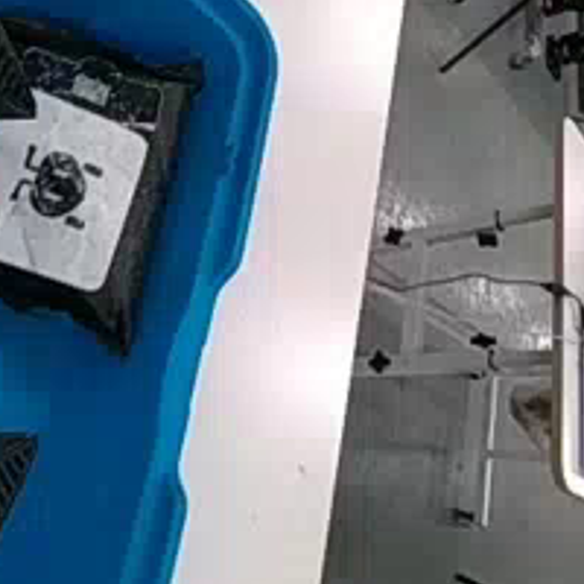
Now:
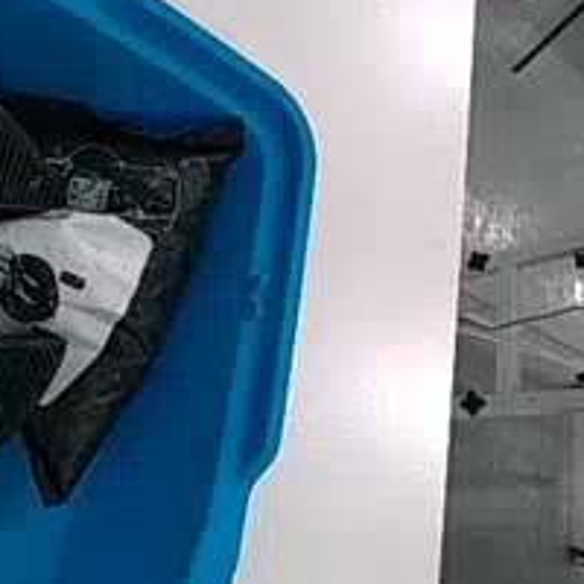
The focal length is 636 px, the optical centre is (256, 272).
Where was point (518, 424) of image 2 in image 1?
[418, 396]
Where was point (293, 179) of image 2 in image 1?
[259, 81]
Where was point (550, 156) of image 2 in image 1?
[466, 153]
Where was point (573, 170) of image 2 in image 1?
[485, 169]
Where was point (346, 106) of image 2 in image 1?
[295, 52]
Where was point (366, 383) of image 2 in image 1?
[296, 273]
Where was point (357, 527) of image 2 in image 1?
[282, 380]
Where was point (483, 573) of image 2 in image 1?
[376, 528]
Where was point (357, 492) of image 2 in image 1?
[284, 354]
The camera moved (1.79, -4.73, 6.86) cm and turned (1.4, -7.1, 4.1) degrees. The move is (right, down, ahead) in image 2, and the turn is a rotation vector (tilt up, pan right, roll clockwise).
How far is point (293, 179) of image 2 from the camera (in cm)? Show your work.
In image 1: (259, 81)
Lens distortion: small
With the camera's turn undone = (259, 81) rotated by (-1.4, 7.1, -4.1) degrees = (325, 94)
Parallax in y = 94 − 179 = -85 px
Pixels from centre = 94 − 272 = -178 px
Depth = (focal length × move down − pixels from centre × move ahead) ÷ parallax = (636 × (-4.73) − (-178) × 6.86) ÷ (-85) = (-3008.28 − (-1221.08)) ÷ (-85) = -1787.2 ÷ (-85) = 21.0 cm
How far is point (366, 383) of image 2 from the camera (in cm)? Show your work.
In image 1: (296, 273)
Lens distortion: small
With the camera's turn undone = (296, 273) rotated by (-1.4, 7.1, -4.1) degrees = (377, 283)
Parallax in y = 283 − 383 = -100 px
Pixels from centre = 283 − 272 = 11 px
Depth = (focal length × move down − pixels from centre × move ahead) ÷ parallax = (636 × (-4.73) − 11 × 6.86) ÷ (-100) = (-3008.28 − 75.46) ÷ (-100) = -3083.74 ÷ (-100) = 30.8 cm
